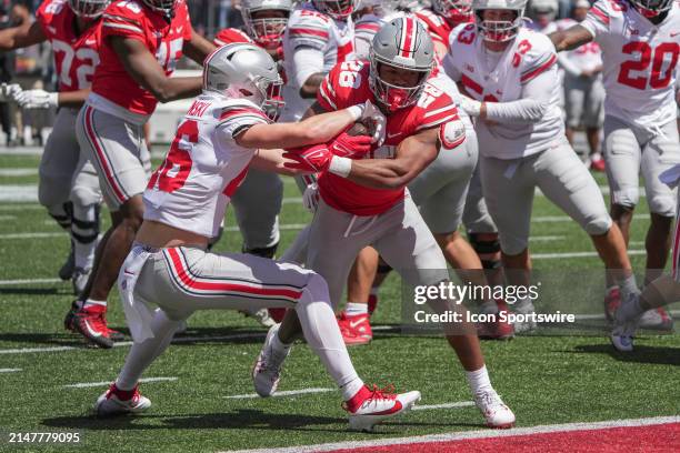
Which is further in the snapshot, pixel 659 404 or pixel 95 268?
pixel 95 268

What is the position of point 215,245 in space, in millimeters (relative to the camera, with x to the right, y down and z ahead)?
(-942, 146, 21000)

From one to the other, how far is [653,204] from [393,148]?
4315mm

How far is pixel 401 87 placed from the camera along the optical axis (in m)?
10.5

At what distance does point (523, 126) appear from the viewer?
46.1 feet

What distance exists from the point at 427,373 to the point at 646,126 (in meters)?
3.02

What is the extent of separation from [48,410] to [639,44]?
201 inches

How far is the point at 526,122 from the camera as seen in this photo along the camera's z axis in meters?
13.9

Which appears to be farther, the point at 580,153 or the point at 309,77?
the point at 580,153

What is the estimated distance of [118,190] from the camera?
1389cm

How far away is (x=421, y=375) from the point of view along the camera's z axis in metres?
12.4

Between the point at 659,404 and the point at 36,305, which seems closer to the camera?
the point at 659,404

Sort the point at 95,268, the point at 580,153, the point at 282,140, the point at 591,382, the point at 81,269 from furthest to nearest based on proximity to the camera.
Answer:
1. the point at 580,153
2. the point at 81,269
3. the point at 95,268
4. the point at 591,382
5. the point at 282,140

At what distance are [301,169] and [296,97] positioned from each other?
5065mm

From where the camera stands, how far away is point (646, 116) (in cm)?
1505

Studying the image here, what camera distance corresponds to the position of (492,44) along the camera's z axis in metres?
13.9

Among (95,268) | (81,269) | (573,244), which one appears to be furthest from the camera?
(573,244)

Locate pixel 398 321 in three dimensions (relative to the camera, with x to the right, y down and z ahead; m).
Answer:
(0.32, 0.53, 15.52)

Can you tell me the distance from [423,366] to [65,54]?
4.19 meters

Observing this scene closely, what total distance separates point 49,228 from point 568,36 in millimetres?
9154

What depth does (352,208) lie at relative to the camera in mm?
10898

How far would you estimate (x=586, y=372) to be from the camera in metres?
12.5

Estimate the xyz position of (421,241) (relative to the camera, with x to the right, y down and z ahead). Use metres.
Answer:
(0.32, 0.06, 10.82)
